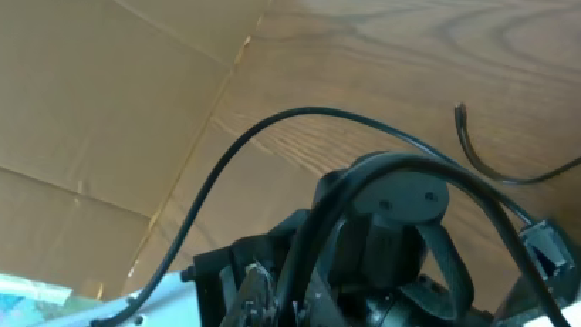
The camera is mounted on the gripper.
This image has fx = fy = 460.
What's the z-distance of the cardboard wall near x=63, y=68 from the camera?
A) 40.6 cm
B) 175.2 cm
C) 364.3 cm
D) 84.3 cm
D)
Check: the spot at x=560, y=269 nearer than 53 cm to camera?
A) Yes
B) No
A)
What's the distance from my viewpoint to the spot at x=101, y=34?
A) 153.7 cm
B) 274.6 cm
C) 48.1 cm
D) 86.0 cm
D)
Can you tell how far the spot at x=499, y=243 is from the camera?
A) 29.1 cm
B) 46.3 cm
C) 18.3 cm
B)
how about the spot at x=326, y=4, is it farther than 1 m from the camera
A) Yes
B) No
B)
